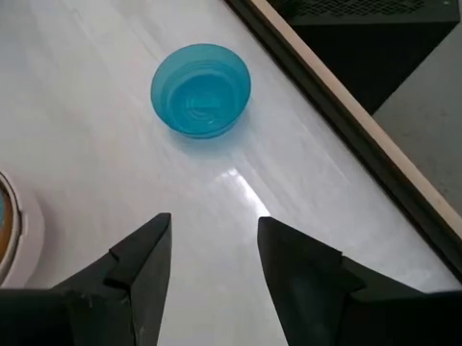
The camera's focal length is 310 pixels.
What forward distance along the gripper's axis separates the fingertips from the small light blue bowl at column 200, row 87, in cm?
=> Approximately 32.9 cm.
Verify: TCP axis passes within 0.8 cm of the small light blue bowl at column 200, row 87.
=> nope
